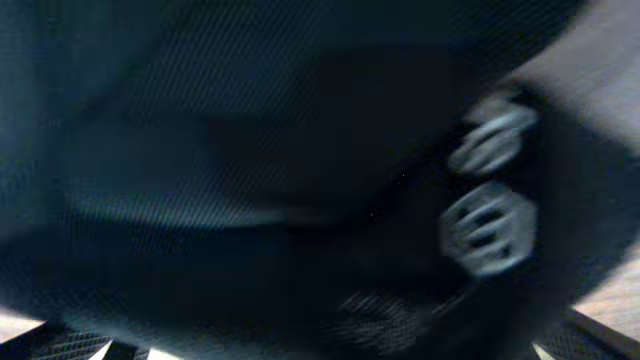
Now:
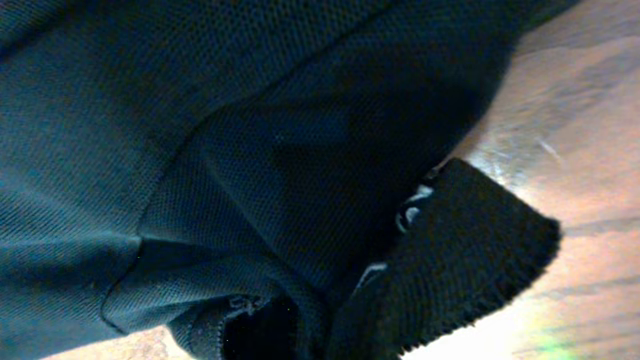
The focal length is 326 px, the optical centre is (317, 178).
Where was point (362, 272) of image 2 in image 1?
moved
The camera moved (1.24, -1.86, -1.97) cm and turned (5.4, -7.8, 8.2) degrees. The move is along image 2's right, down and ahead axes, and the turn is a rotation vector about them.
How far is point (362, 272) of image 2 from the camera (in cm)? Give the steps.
Same point in image 1: it moved, so can't triangulate
Estimated depth ≈ 7.9 cm
